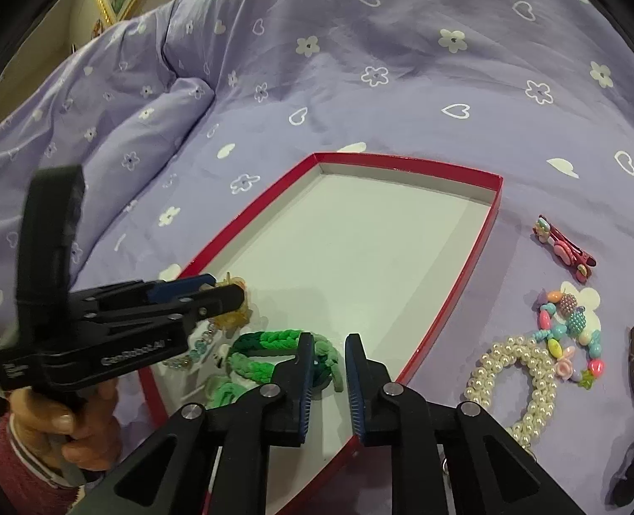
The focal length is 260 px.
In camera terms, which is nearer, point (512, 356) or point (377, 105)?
point (512, 356)

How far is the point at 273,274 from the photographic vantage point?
0.697ft

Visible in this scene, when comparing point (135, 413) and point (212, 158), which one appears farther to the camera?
point (212, 158)

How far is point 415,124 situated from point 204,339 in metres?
0.31

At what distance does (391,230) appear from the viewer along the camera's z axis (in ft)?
0.64

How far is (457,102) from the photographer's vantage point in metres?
0.24

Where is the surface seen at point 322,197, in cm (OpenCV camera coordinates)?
(0.6, -6.2, 26.1)

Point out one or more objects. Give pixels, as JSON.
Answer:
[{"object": "green braided band", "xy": [276, 348]}, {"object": "pearl bracelet", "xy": [524, 371]}, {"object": "red hair clip", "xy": [565, 248]}, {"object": "coloured bead bracelet", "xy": [570, 325]}]

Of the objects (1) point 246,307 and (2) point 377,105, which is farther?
(2) point 377,105

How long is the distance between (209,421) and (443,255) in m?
0.16

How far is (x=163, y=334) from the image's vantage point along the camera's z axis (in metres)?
0.10

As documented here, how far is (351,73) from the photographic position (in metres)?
0.33

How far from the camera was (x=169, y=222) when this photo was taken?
342mm

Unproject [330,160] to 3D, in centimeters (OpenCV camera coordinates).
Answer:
(1.5, -11.0, 27.8)

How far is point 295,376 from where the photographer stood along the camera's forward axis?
8.9 cm

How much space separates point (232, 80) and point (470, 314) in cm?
64.5

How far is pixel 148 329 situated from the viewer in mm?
94

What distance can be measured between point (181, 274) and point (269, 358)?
131 mm
